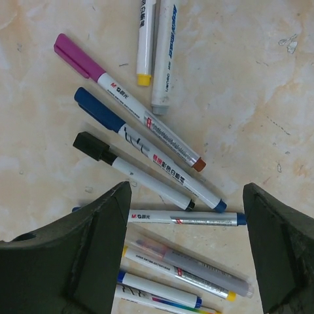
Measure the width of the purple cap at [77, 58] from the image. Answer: 14mm.
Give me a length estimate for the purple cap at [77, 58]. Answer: 39mm.
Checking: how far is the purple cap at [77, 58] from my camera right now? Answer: 181mm.
